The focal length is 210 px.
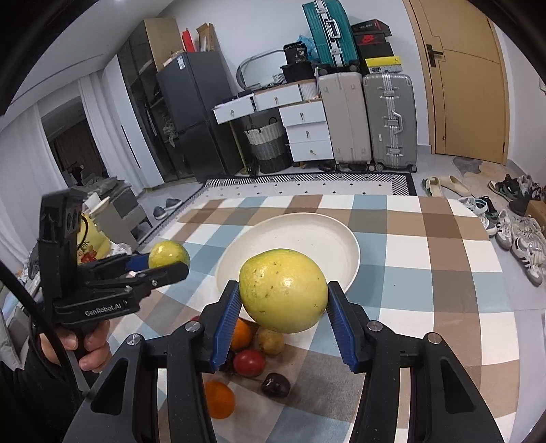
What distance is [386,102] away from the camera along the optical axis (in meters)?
1.033

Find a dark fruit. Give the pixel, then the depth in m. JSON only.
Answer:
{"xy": [275, 384], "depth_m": 0.154}

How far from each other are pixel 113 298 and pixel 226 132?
6.660 ft

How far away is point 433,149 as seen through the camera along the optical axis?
1.448 meters

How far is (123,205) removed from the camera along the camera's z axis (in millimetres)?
1377

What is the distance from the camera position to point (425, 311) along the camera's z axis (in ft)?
0.603

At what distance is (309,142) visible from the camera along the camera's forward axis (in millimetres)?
1512

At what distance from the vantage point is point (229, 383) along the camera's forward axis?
0.179 meters

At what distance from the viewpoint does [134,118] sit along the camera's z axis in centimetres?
197.9

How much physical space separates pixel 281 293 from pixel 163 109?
2693 mm

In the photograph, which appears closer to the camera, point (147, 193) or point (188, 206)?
point (188, 206)

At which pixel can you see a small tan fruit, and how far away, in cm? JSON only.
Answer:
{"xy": [270, 341], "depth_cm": 18.8}

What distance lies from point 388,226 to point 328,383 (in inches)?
9.70

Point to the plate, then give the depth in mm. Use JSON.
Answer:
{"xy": [300, 235], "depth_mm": 334}

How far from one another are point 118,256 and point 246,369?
0.194 meters

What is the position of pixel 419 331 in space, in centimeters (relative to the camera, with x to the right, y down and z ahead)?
(14.3, 10.0, 16.9)

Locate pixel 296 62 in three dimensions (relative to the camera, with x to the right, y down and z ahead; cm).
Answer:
(9.3, -125.3, 111.5)

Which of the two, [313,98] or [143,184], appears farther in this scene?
[143,184]

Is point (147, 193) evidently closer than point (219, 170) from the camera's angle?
No

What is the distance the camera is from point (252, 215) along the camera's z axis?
437 mm
